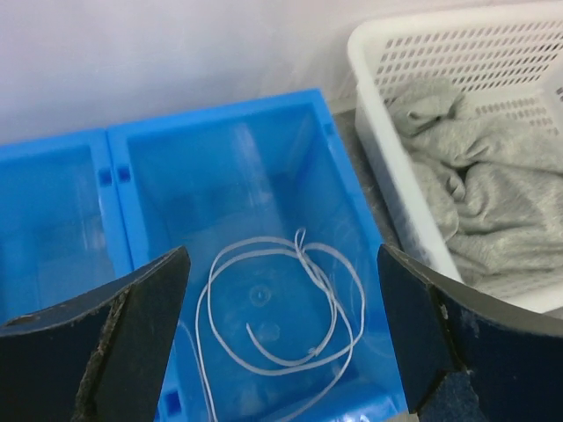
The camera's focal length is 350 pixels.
Euclidean distance to the grey cloth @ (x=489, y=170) from fingertips (millimeters): 251
Euclidean distance to the white basket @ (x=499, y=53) from fingertips (millimeters): 379
